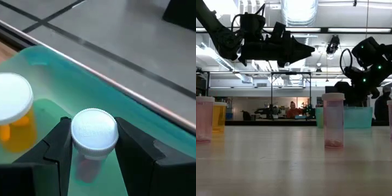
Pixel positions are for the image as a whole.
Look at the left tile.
Estimate the distance from the camera to the medicine bottle @ [94, 129].
1. 4.6 centimeters
2. 36.4 centimeters
3. 18.2 centimeters
4. 9.1 centimeters
4. 9.1 centimeters
Estimate the distance from the camera to the orange-bodied bottle @ [5, 111].
1. 11.5 centimeters
2. 7.9 centimeters
1. 11.5 centimeters
Estimate the distance from the camera to point [167, 155].
1. 6.5 centimeters
2. 2.0 centimeters
3. 3.6 centimeters
1. 6.5 centimeters
